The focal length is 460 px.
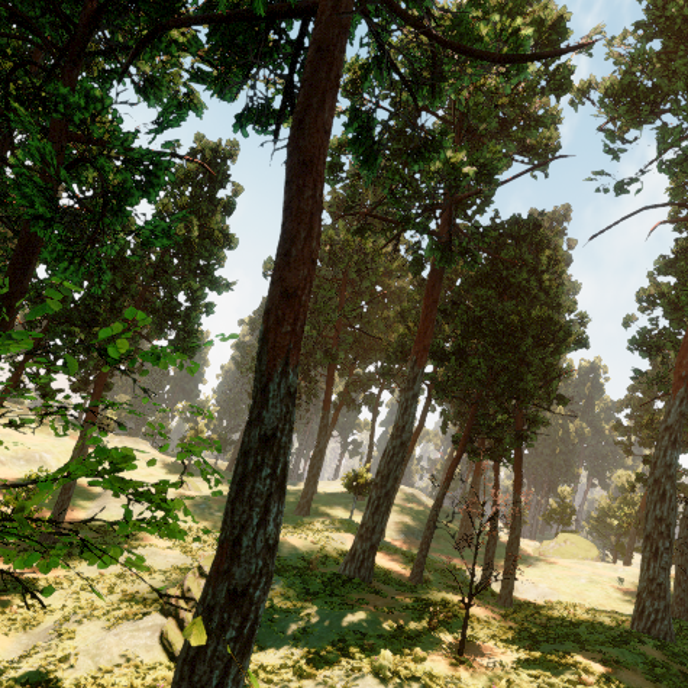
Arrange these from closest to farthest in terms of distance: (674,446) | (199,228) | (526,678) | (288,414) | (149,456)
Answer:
(288,414), (526,678), (674,446), (199,228), (149,456)

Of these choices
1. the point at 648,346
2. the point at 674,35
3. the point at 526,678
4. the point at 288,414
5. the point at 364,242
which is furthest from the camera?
the point at 364,242

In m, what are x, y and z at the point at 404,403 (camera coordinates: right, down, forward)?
(2.99, 3.04, 22.82)

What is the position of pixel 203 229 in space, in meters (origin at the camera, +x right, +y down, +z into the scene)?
(-10.37, -8.20, 34.95)

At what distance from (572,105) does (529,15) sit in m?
9.55

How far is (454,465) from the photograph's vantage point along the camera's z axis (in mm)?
28455

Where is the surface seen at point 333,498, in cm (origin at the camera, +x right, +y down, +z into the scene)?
(-126, 1874, 5380)

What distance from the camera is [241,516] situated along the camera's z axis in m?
6.15

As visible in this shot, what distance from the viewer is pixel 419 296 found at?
142ft

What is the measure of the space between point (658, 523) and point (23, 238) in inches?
1044

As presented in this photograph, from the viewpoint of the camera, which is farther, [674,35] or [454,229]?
[454,229]

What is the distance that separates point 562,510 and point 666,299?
39525 millimetres

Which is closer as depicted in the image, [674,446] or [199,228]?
[674,446]

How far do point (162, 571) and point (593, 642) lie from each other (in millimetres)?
18478

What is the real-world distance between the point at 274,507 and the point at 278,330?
8.34 ft

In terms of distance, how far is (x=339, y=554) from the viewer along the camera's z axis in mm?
28173

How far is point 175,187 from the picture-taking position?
35.2m

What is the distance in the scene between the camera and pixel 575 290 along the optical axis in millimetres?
57877

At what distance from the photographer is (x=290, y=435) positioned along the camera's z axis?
6.71 m

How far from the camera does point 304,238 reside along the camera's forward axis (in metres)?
7.29

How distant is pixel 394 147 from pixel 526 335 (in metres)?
14.1

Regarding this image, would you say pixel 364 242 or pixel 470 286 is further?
pixel 364 242

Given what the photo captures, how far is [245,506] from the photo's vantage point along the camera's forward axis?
6.18 metres
